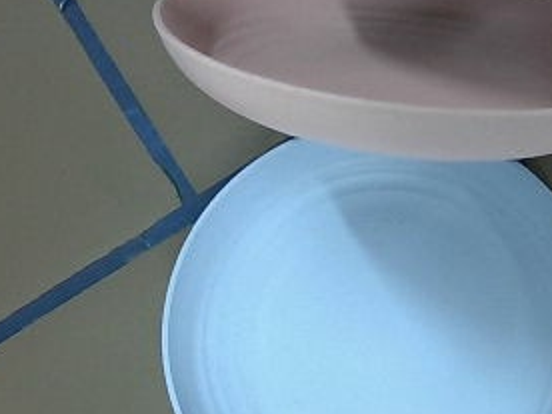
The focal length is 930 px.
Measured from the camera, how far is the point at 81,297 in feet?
1.560

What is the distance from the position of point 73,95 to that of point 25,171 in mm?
45

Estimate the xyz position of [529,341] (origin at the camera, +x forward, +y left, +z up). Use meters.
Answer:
(0.399, -0.112, -0.059)

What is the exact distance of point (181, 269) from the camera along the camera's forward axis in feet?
1.302

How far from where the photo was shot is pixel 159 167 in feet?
1.532

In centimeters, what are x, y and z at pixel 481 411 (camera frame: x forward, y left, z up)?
(40.0, -9.1, -9.1)

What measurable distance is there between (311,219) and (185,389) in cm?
9.6

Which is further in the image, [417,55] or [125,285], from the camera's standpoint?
[125,285]

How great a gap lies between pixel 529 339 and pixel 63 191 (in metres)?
0.238

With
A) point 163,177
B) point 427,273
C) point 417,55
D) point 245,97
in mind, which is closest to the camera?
point 245,97

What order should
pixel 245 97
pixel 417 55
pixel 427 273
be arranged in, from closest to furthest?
pixel 245 97, pixel 417 55, pixel 427 273

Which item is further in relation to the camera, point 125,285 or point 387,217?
point 125,285

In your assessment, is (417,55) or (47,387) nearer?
(417,55)

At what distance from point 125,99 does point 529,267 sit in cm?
21.1

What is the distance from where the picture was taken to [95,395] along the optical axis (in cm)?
47.5

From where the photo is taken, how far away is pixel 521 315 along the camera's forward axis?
1.323 feet

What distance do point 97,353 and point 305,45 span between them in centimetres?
19.9

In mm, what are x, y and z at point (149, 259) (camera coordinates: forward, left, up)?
(470, 62, -26)

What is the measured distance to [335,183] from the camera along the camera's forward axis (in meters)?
0.425

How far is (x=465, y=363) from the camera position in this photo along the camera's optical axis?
409 millimetres

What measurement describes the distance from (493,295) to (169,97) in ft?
0.602

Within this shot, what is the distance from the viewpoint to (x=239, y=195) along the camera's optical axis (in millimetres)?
413

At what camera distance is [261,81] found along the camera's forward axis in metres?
0.265
